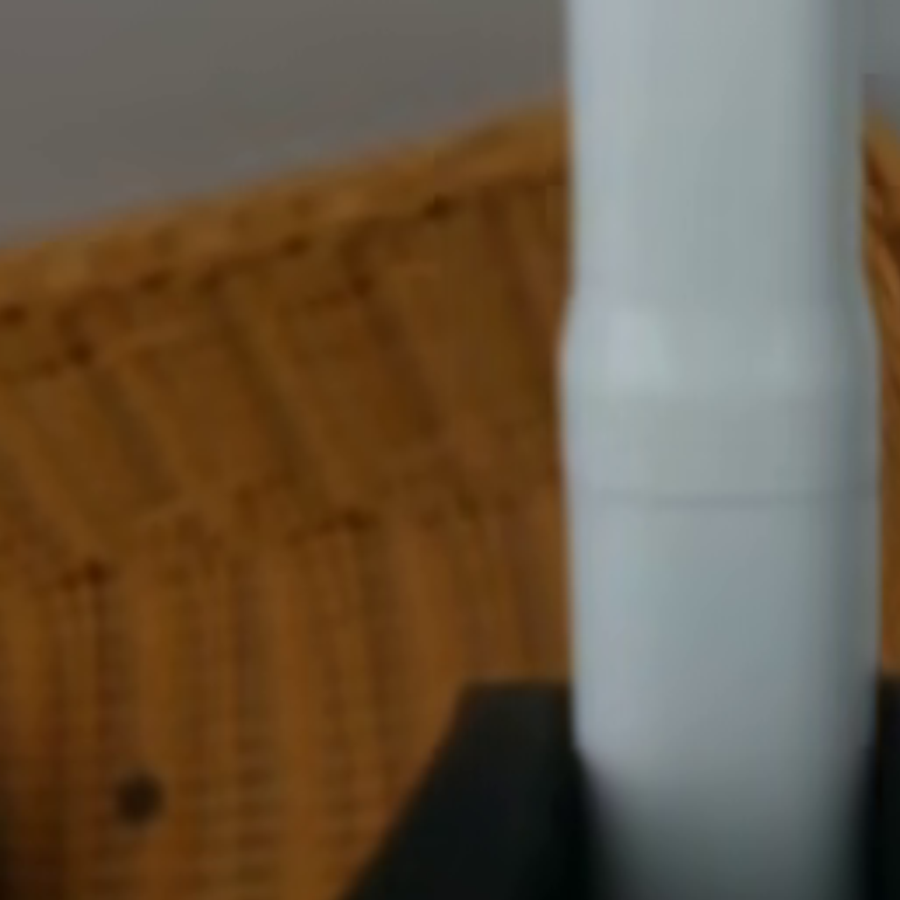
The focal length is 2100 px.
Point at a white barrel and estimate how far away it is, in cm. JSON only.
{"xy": [716, 327], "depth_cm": 9.6}
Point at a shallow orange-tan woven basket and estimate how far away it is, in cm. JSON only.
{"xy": [124, 537], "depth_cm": 39.1}
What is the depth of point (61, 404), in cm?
37.0
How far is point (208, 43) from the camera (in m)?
0.349
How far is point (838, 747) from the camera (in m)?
0.103
